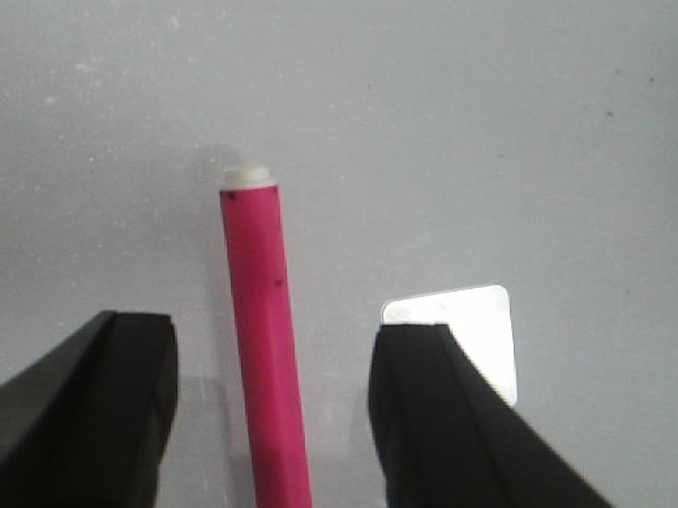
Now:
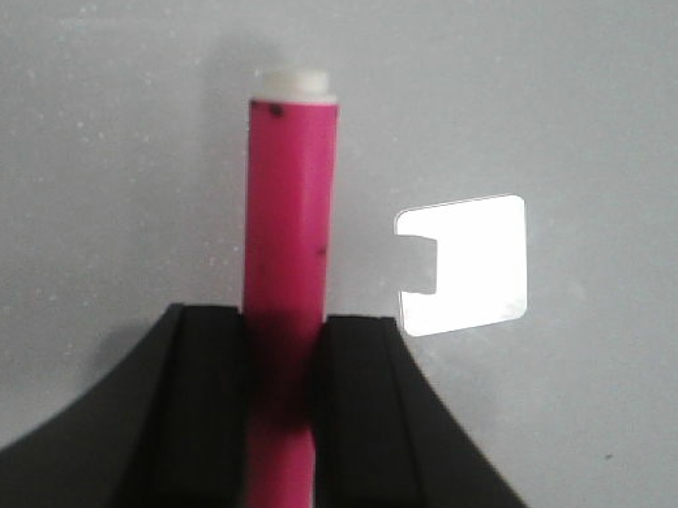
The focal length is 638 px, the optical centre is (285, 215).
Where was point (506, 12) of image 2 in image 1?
[386, 129]
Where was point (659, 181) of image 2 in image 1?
[501, 240]
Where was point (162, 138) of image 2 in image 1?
[163, 208]
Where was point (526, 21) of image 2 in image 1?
[399, 135]
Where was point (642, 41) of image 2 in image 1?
[478, 147]
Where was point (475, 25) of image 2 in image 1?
[366, 137]
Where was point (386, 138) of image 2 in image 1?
[312, 209]
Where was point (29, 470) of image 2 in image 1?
on the gripper
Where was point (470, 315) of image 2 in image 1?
hidden
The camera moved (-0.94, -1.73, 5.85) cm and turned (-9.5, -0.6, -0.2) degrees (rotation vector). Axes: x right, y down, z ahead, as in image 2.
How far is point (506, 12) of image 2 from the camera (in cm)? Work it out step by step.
In image 1: (386, 129)
Lens distortion: small
With the camera's turn undone = (386, 129) rotated by (9.5, 0.6, 0.2) degrees = (397, 18)
Disparity in x = 397 - 506 = -109 px
Pixels from centre = 397 - 285 = 112 px
Depth = (focal length * move right - pixels from centre * move ahead) / disparity = (638 * (-0.94) - 112 * 5.85) / (-109) = (-599.72 - 655.2) / (-109) = -1254.92 / (-109) = 11.5 cm
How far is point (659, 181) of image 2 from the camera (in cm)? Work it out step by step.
In image 1: (501, 240)
Lens distortion: small
With the camera's turn undone = (501, 240) rotated by (9.5, 0.6, 0.2) degrees = (510, 134)
Disparity in x = 510 - 659 = -149 px
Pixels from centre = 510 - 285 = 225 px
Depth = (focal length * move right - pixels from centre * move ahead) / disparity = (638 * (-0.94) - 225 * 5.85) / (-149) = (-599.72 - 1316.25) / (-149) = -1915.97 / (-149) = 12.9 cm
